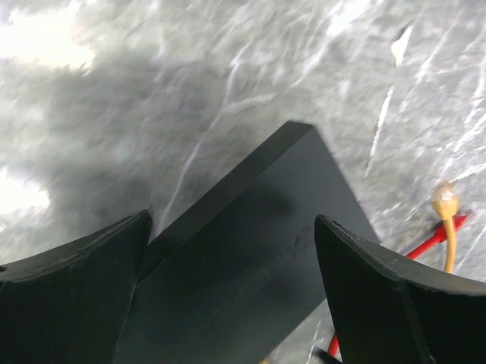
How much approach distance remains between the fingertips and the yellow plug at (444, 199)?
About 67 mm.
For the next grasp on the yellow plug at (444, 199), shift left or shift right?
Looks like right.
